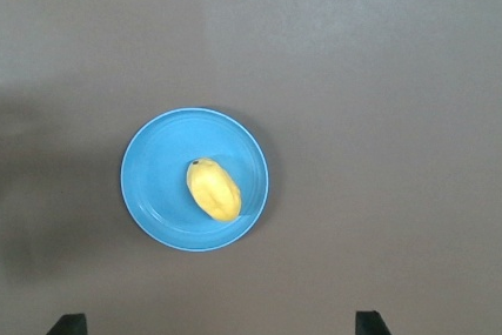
the light-blue plate width:
198 millimetres
